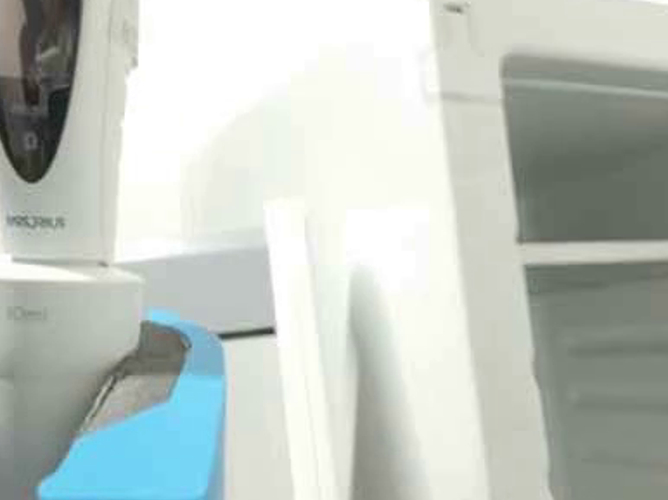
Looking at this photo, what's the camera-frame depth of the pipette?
Approx. 11.3 cm
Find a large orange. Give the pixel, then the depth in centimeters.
Not in this picture
